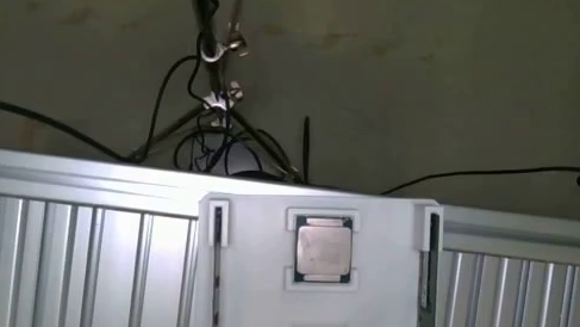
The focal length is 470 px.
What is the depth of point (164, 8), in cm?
124.0
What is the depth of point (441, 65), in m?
1.268
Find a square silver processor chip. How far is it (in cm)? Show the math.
Location: (324, 239)
Edges: (322, 282), (324, 218)
Span in pixels = √((324 − 322)² + (282 − 218)²) = 64 px
Real span ≈ 5.0 cm
Depth = focal length × real span ÷ span in pixels = 470 × 5.0 ÷ 64 = 36.7 cm
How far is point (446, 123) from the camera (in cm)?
126.4
